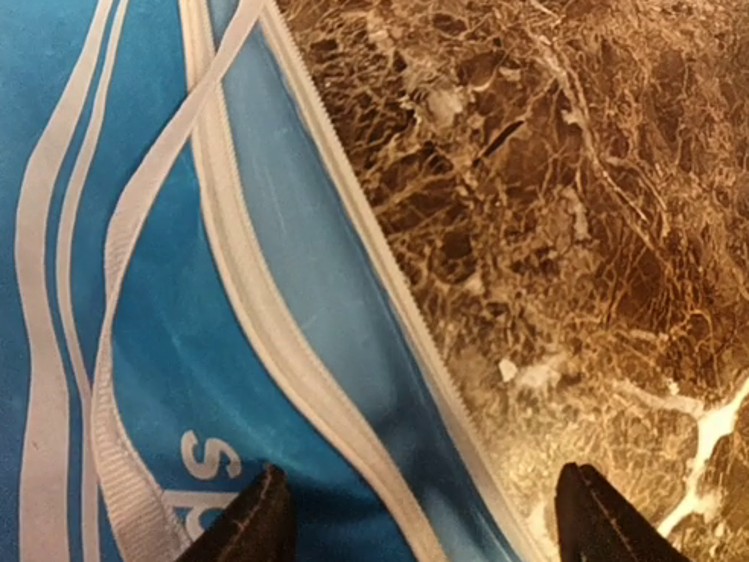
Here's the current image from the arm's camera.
Once the picture is rotated 180 degrees, which would have the smaller top-origin y pixel value, the zip at pixel (460, 425) or the white strap at pixel (148, 532)?
The white strap.
If the robot must leave behind whichever item appears nearer the top of the photo, which of the white strap at pixel (148, 532) or the zip at pixel (460, 425) does it take?
The white strap.
Is this statement false or true: the zip at pixel (460, 425) is not to the right of the white strap at pixel (148, 532)?
False.
Measured horizontally, which is nearer the left border of the photo: the white strap at pixel (148, 532) or the zip at pixel (460, 425)?
The white strap.
